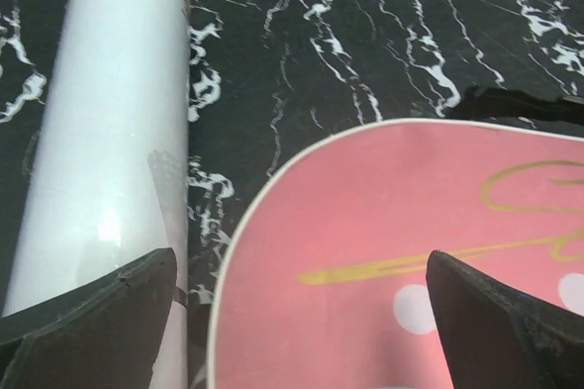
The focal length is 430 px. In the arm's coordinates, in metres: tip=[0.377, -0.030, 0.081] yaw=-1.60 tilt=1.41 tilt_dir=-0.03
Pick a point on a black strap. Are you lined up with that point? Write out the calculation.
Black strap: at (491, 102)
Where the gripper would land if lowered vertically: (297, 290)
Offset right in the image ≈ 0.117 m
Offset up in the image ≈ 0.129 m
Image right, in the arm's axes = (cos(yaw), sin(yaw)) = (cos(-1.60), sin(-1.60)) = (-0.029, -1.000)
Image up, in the arm's axes = (-sin(yaw), cos(yaw)) = (1.000, -0.029)
Move = offset right × image right + offset up × image up = 0.117 × (-0.029, -1.000) + 0.129 × (1.000, -0.029) = (0.126, -0.121) m
New position = tip + move = (0.377, -0.030) + (0.126, -0.121) = (0.503, -0.151) m
Length of the move = √(0.126² + (-0.121)²) = 0.175 m
Lined up (within 0.02 m)? 0.175 ≥ 0.02, so no
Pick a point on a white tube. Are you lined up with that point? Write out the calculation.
White tube: at (106, 201)
Where the gripper would land if lowered vertically: (297, 290)
Offset right in the image ≈ -0.073 m
Offset up in the image ≈ 0.021 m
Image right, in the arm's axes = (cos(yaw), sin(yaw)) = (cos(-1.60), sin(-1.60)) = (-0.029, -1.000)
Image up, in the arm's axes = (-sin(yaw), cos(yaw)) = (1.000, -0.029)
Move = offset right × image right + offset up × image up = -0.073 × (-0.029, -1.000) + 0.021 × (1.000, -0.029) = (0.023, 0.072) m
New position = tip + move = (0.377, -0.030) + (0.023, 0.072) = (0.400, 0.042) m
Length of the move = √(0.023² + 0.072²) = 0.076 m
Lined up (within 0.02 m)? 0.076 ≥ 0.02, so no
